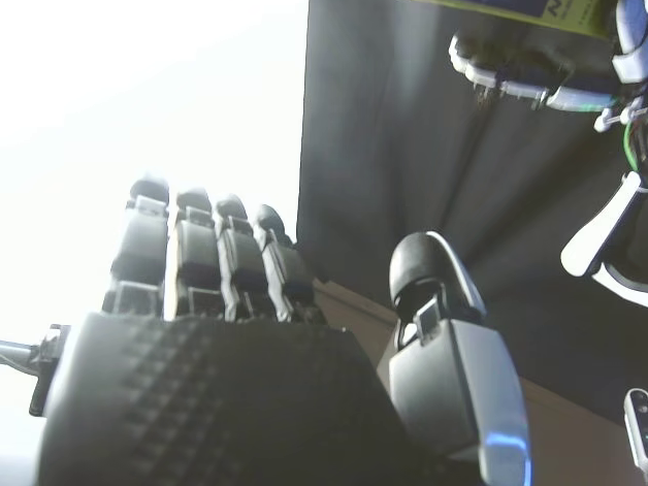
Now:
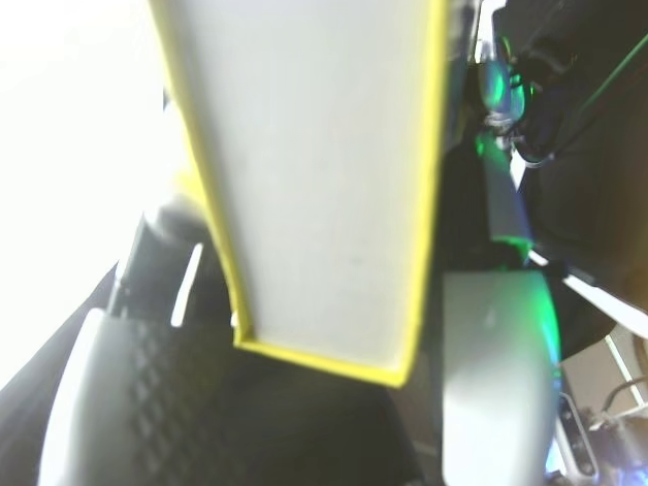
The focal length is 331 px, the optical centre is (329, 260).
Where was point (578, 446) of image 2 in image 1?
out of view
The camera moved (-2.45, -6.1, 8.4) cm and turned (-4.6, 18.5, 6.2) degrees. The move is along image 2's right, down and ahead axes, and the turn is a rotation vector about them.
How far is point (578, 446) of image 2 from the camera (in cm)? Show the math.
In image 1: out of view, so can't triangulate
Depth ≈ 28.0 cm
